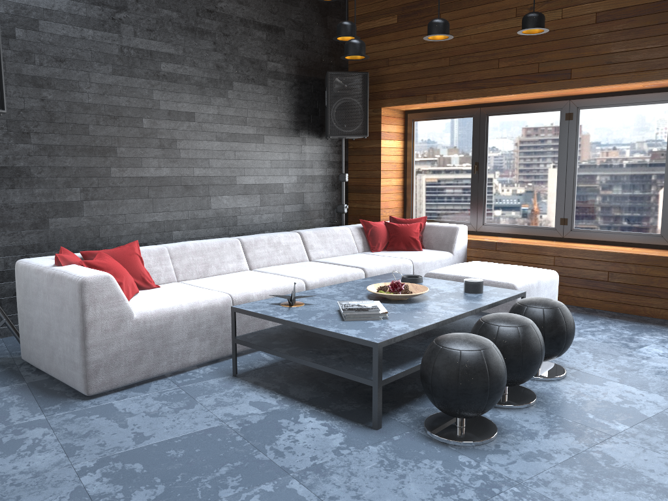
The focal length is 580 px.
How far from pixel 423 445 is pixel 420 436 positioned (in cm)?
10

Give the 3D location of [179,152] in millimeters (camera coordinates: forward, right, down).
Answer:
(5292, -1411, -881)

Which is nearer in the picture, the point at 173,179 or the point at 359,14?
the point at 173,179

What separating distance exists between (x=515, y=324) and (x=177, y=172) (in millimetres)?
3477

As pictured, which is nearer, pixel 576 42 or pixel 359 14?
pixel 576 42

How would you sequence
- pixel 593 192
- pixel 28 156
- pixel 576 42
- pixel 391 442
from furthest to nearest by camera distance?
1. pixel 593 192
2. pixel 576 42
3. pixel 28 156
4. pixel 391 442

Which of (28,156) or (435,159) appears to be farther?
(435,159)

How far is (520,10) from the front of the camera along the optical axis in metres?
5.40

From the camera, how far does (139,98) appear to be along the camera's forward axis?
16.3 feet

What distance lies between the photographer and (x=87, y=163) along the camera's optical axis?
4.68m

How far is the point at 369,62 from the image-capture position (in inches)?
262

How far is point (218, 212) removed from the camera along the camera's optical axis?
5.67m

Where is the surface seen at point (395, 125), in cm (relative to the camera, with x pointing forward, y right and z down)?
(682, 73, -146)

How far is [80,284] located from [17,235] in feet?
5.51

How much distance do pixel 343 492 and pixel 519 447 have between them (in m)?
0.88

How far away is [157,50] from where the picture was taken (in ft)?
16.5

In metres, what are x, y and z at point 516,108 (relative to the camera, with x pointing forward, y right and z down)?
(5.99, 1.89, -1.46)

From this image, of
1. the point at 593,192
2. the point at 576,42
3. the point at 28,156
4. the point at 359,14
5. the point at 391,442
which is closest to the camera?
the point at 391,442

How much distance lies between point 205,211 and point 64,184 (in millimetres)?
1348

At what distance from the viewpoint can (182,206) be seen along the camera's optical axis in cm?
537

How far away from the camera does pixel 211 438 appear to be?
2.68 meters

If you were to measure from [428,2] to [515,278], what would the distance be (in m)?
3.32

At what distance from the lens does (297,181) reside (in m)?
6.41
